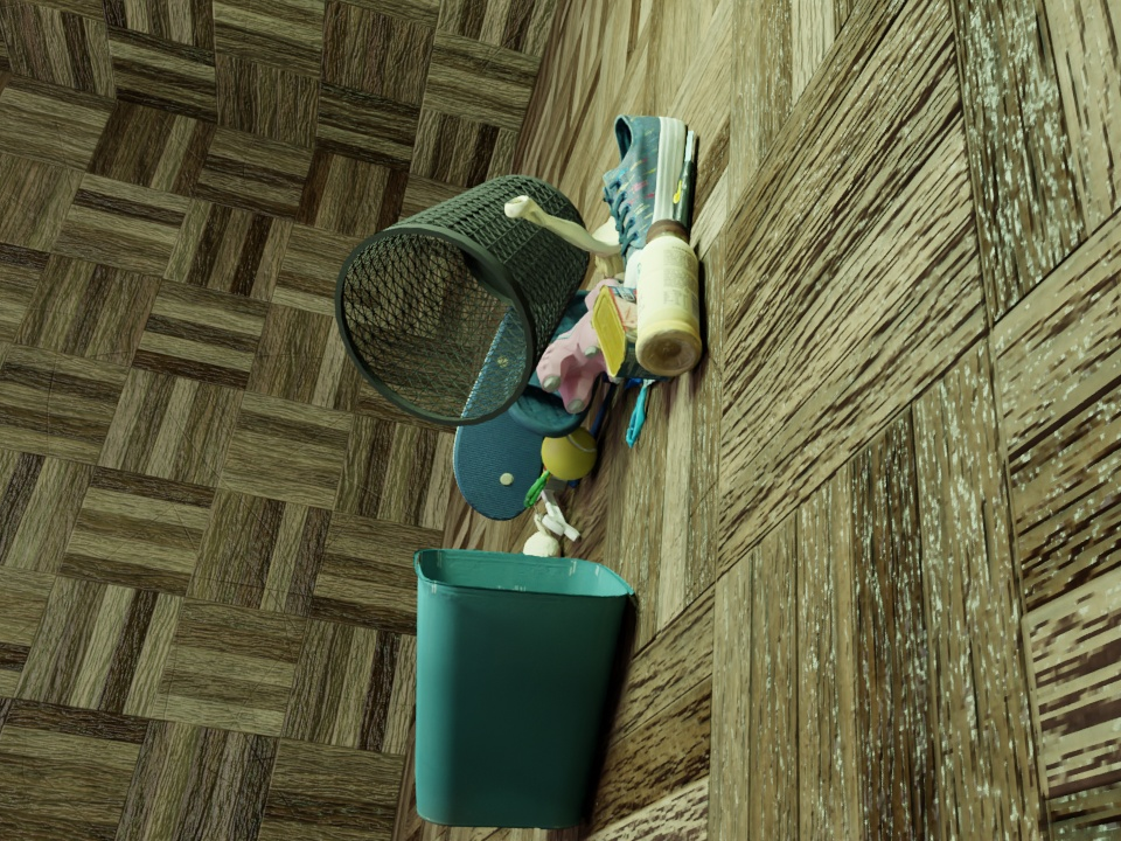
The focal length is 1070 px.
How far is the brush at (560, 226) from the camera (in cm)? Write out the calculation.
Edge pixels: (508, 201), (622, 271)
Real size parallel to the image plane ≈ 14.0 cm
Size in pixels = √((622 - 508)² + (271 - 201)²) = 134 px
Depth = focal length × real size / size in pixels = 1070 × 14.0 / 134 = 111.8 cm
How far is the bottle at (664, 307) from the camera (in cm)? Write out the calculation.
Edge pixels: (668, 219), (668, 376)
Real size parallel to the image plane ≈ 14.1 cm
Size in pixels = 376 - 219 = 157 px
Depth = focal length × real size / size in pixels = 1070 × 14.1 / 157 = 96.1 cm
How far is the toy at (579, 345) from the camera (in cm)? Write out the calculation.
Edge pixels: (617, 280), (558, 394)
Real size parallel to the image plane ≈ 14.0 cm
Size in pixels = √((617 - 558)² + (394 - 280)²) = 128 px
Depth = focal length × real size / size in pixels = 1070 × 14.0 / 128 = 117.0 cm
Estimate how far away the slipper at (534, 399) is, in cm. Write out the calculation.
Edge pixels: (586, 293), (513, 421)
Real size parallel to the image plane ≈ 17.0 cm
Size in pixels = √((586 - 513)² + (421 - 293)²) = 147 px
Depth = focal length × real size / size in pixels = 1070 × 17.0 / 147 = 123.7 cm
